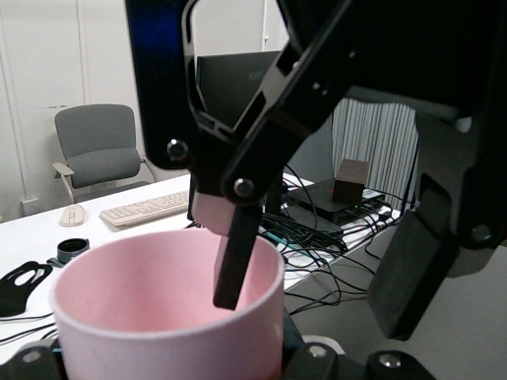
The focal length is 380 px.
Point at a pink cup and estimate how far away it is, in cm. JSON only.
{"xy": [152, 350], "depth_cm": 8.2}
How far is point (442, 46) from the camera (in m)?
0.101
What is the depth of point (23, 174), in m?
2.111
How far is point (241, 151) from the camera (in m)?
0.102
